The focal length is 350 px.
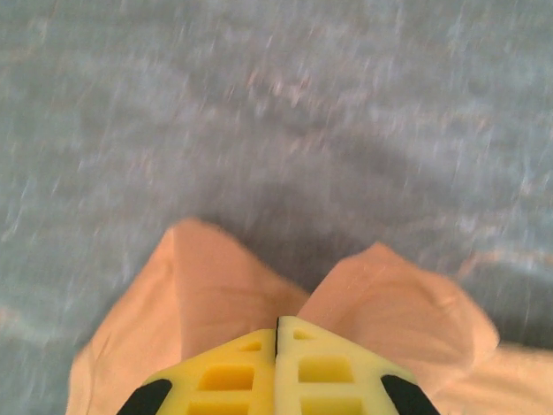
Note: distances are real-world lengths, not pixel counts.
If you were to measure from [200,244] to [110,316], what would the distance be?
78mm

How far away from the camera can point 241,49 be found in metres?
0.23

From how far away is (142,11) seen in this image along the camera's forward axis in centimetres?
22.8

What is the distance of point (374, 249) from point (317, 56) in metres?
0.13

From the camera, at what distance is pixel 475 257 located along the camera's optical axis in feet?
0.77

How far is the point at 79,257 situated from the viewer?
231 mm

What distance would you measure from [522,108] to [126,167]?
0.877 ft

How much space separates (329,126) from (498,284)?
15.7cm

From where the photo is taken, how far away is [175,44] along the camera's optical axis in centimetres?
22.9

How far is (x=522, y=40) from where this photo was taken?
231mm

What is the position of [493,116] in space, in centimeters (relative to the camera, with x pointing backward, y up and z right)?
(-23.2, 6.1, 14.5)

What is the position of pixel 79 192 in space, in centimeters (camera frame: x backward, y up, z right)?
(-23.0, 1.0, -13.2)

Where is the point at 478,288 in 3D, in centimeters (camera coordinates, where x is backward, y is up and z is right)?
(-23.5, -5.4, 13.7)

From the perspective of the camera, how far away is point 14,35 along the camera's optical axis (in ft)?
0.74

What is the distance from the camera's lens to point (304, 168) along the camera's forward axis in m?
0.23

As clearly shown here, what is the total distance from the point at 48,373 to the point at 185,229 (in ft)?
0.46

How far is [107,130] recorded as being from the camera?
22.9 cm

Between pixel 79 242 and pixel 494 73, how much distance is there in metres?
0.30
